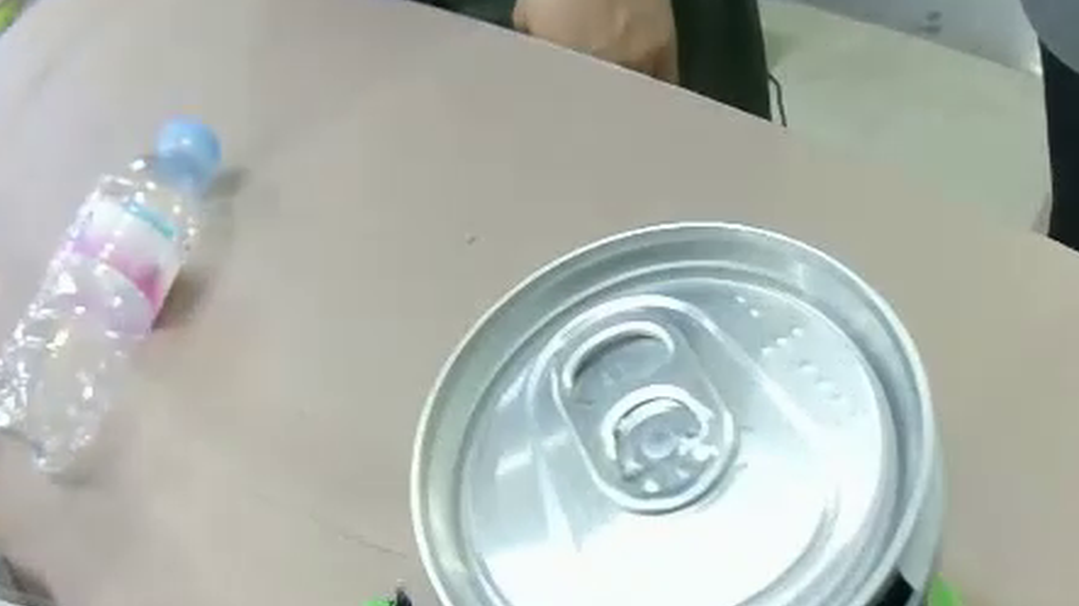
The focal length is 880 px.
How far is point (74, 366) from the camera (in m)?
0.305
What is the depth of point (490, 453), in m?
0.093
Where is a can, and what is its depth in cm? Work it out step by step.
Pixel: (683, 478)
Opposite edges: (452, 356), (920, 601)
Size in pixels = √((920 − 452)² + (601 − 356)²) = 528 px
Actual size ≈ 5.6 cm
Distance from the camera = focal length × actual size ÷ size in pixels = 880 × 5.6 ÷ 528 = 9.3 cm
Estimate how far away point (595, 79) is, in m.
0.344
